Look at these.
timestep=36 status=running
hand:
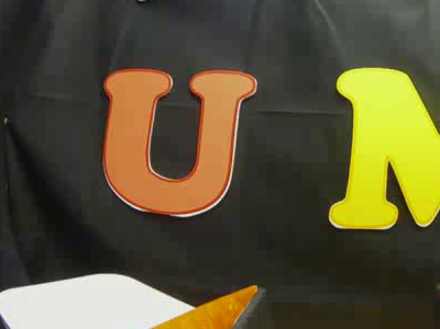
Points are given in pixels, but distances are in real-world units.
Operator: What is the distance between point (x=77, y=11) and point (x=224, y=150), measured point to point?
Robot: 54.0 cm
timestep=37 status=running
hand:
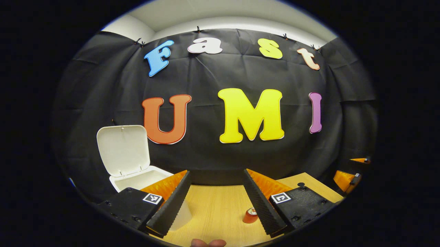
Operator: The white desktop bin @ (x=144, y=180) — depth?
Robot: 29.6 cm
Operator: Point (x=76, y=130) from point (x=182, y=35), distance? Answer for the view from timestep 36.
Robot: 30.8 cm
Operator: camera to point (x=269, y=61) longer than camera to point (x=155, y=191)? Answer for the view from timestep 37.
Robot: Yes
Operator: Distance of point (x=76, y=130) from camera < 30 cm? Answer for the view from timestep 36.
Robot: No
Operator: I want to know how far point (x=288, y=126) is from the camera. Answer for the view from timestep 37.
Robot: 50.1 cm
